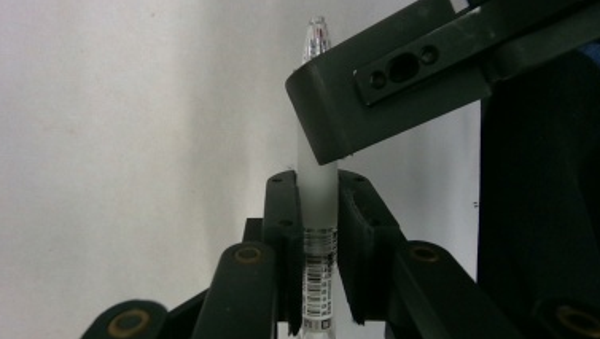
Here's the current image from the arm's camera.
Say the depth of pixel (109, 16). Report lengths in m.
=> 0.141 metres
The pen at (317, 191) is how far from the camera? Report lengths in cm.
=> 8.6 centimetres
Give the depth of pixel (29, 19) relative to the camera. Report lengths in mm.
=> 136 millimetres
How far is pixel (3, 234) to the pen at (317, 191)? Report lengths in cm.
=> 13.5 centimetres
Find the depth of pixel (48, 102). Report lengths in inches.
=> 5.4 inches
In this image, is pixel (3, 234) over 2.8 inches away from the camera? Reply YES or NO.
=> YES
